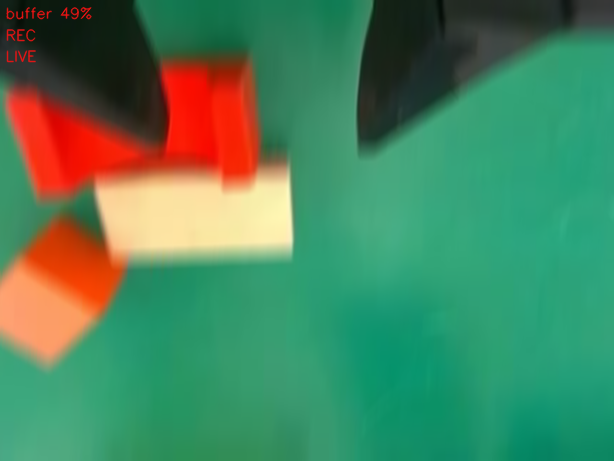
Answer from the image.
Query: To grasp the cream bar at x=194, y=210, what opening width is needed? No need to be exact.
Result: 0.03 m
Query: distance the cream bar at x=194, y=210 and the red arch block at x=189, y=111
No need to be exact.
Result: 0.03 m
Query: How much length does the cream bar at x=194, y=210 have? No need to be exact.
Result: 0.06 m
